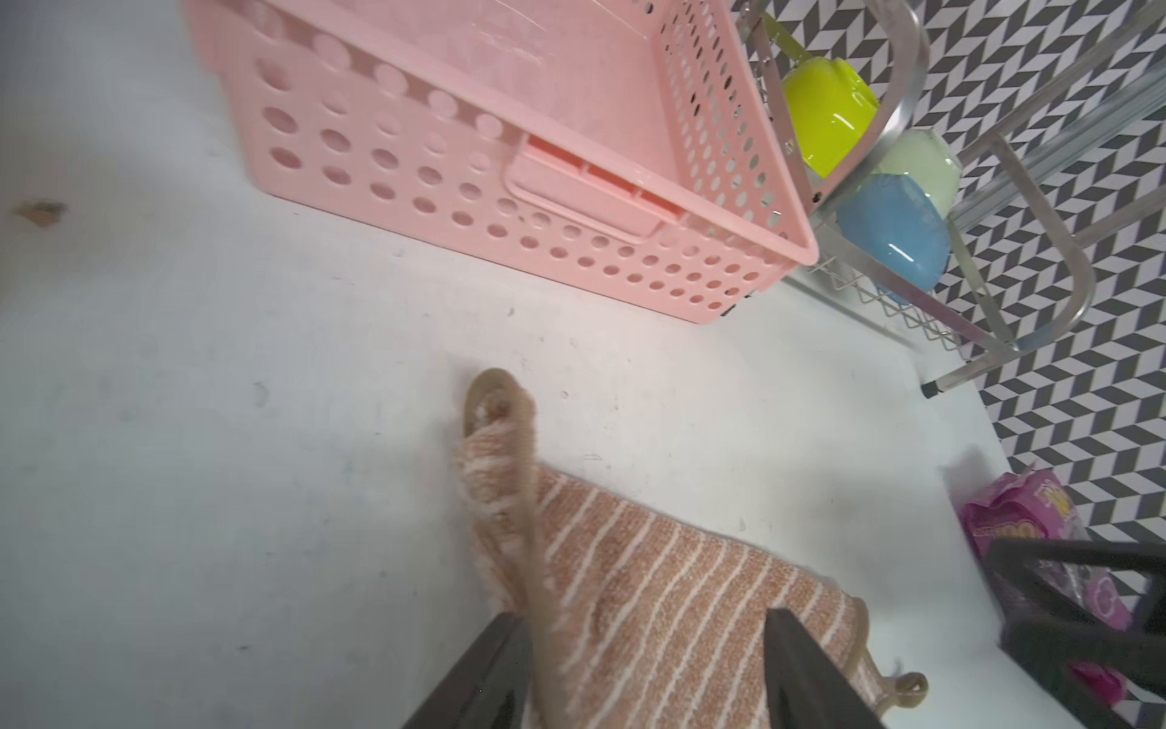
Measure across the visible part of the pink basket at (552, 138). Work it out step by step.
Physical size ≈ 26.0 cm
Edge pixels: (247, 161), (784, 161)
Apparent size = 784 − 247 = 537 px
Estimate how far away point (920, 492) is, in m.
0.369
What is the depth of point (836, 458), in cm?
32.0
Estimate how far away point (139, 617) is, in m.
0.107
